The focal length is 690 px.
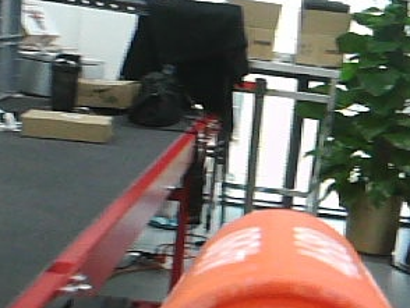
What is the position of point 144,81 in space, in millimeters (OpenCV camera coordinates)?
(-193, -232, 2224)

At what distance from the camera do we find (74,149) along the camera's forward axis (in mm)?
1825

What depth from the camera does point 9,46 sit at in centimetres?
235.8

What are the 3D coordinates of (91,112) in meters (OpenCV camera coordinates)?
(-0.382, -0.142, 2.372)

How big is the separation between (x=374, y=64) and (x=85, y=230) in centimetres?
226.2

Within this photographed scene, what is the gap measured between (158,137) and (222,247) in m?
1.968

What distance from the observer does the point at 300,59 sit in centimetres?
330.2

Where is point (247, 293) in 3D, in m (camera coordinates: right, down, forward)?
(0.006, 0.018, 0.090)

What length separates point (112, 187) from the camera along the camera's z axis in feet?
4.977

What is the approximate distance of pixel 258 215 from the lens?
0.478 feet

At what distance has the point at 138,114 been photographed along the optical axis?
2252mm

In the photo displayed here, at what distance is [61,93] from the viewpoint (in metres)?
2.154

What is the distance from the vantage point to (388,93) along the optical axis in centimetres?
309.7

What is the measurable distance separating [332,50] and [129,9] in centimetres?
114.9

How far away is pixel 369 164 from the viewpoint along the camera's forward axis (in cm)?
317.6

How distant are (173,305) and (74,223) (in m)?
1.188
